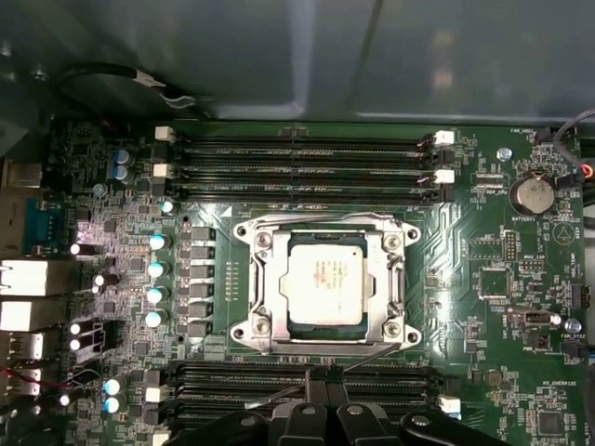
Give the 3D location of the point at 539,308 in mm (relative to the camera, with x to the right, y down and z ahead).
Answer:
(134, 44, 200)

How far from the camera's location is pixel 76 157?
0.21 meters

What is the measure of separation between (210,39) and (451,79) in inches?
4.08

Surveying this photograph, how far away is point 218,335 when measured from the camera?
20.1cm

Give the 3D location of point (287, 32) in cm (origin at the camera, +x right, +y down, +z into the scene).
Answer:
(-0.3, -7.2, 13.4)

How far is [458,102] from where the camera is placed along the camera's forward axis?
0.606 ft

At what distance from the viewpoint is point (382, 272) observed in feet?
0.64

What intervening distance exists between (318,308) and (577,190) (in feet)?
0.53

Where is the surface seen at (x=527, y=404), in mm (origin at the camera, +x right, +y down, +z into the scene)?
(125, 95, 196)

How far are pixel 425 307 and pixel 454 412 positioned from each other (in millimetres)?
53

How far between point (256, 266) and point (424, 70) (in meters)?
0.12

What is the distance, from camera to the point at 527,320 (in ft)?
0.61

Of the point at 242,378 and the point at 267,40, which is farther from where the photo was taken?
the point at 242,378

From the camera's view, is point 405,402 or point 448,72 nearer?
point 448,72

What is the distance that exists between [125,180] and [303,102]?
10.7 centimetres

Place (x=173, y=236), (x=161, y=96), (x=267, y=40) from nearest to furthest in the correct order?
1. (x=267, y=40)
2. (x=161, y=96)
3. (x=173, y=236)

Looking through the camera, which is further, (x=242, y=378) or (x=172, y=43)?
(x=242, y=378)

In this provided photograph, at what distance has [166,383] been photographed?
18.5cm

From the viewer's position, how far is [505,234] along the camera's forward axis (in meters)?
0.20

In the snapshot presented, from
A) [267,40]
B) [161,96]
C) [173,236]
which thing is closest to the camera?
[267,40]

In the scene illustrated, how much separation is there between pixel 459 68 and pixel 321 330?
141 mm

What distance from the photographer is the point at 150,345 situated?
201 millimetres

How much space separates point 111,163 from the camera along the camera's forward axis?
20.9 cm
